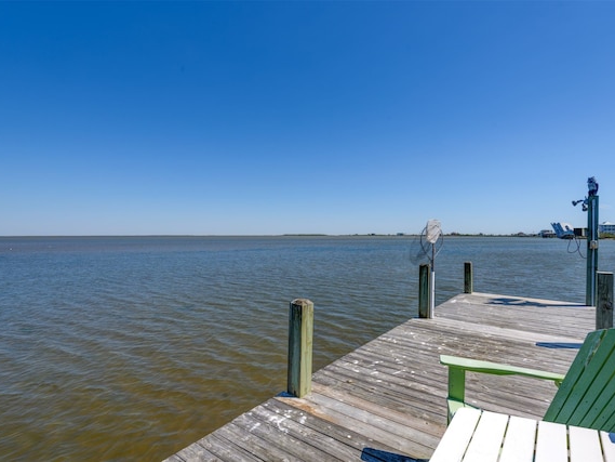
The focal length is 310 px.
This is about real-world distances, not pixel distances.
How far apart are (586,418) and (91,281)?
746 inches

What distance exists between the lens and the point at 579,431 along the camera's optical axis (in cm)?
166

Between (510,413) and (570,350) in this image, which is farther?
(570,350)

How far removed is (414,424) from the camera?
2824mm

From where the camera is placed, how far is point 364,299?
35.1 ft

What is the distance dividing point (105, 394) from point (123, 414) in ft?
2.77

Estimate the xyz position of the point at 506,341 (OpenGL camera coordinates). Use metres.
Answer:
(3.35, -1.87, -5.06)

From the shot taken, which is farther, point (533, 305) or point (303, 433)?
point (533, 305)

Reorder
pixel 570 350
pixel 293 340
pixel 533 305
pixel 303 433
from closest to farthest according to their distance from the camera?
pixel 303 433 → pixel 293 340 → pixel 570 350 → pixel 533 305

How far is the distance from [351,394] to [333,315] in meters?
5.50

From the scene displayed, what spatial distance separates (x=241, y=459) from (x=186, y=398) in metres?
2.84

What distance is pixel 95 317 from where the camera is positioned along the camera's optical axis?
9340 mm

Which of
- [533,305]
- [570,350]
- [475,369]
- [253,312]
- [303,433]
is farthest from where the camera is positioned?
[253,312]

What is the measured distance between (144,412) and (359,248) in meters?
46.3

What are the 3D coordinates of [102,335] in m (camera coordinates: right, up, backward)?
(-5.04, -2.61, -7.68)

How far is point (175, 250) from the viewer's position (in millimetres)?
44464

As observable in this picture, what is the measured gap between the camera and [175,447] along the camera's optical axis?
3.76 metres

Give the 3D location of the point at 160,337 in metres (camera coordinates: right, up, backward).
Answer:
(-3.53, -2.58, -7.48)

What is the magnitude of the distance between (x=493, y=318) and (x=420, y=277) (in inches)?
79.4

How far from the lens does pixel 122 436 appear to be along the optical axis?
401 cm

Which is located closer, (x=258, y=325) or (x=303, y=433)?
(x=303, y=433)

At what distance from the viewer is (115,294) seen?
40.9 ft

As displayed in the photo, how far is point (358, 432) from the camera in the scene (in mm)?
2724
